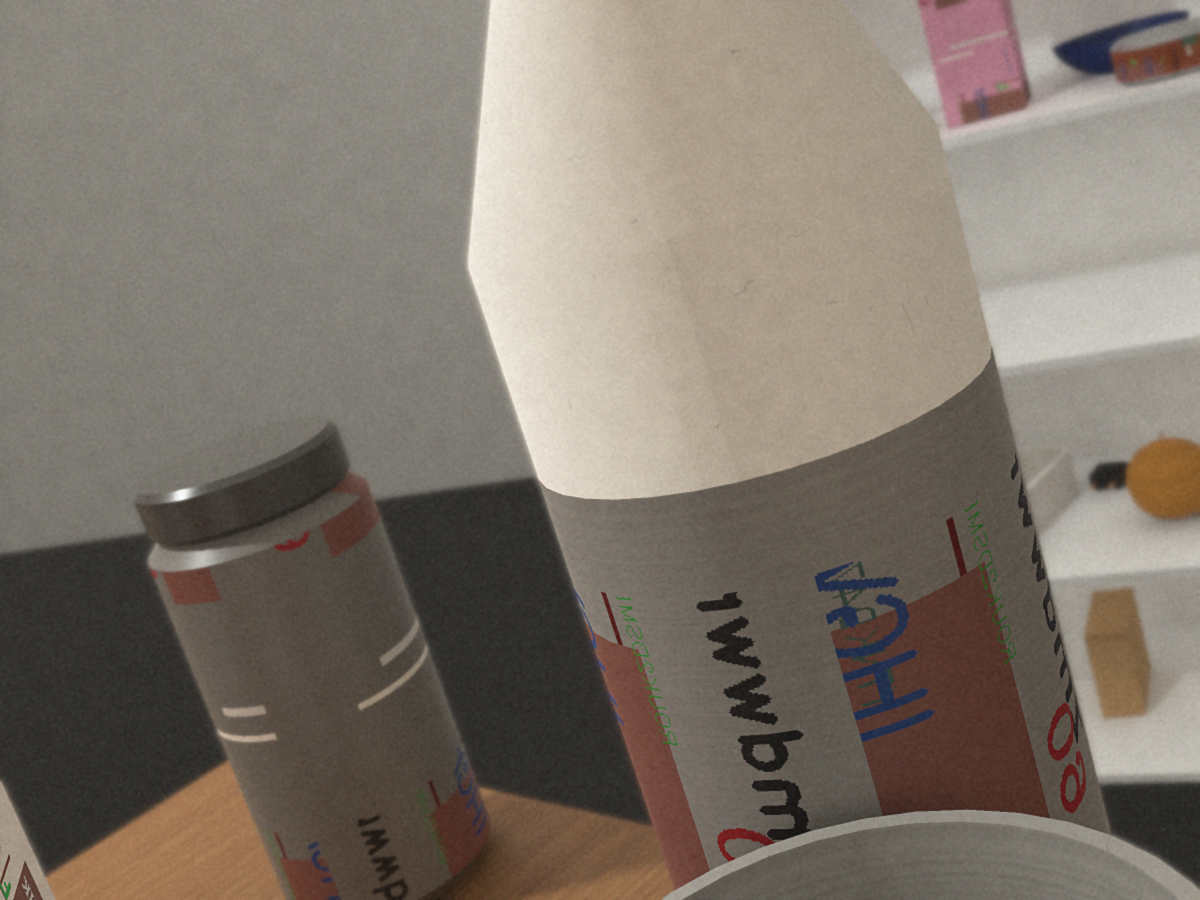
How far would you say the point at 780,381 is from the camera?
219 millimetres

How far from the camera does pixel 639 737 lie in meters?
0.26

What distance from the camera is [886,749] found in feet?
0.77

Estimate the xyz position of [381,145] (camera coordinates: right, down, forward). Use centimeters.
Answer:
(-40.7, -56.7, 295.2)

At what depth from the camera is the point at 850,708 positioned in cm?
23.2

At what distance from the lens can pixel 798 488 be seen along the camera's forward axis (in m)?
0.22

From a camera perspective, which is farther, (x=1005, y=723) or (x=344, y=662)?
(x=344, y=662)

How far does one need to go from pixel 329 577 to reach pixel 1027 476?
1339 mm

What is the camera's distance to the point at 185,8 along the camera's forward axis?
3028 mm

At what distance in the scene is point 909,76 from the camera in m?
1.63

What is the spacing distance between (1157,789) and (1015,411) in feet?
1.44

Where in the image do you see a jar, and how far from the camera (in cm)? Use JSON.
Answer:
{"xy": [313, 664], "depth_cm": 41.4}

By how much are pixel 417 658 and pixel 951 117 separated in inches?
41.49

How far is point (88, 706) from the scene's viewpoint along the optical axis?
259.3cm

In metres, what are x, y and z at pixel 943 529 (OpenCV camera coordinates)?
(0.050, 0.012, 0.230)

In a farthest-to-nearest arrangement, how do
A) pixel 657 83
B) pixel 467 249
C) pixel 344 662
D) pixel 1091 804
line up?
pixel 467 249 > pixel 344 662 > pixel 1091 804 > pixel 657 83

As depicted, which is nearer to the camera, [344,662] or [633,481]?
[633,481]

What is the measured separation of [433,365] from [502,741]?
1.24 meters
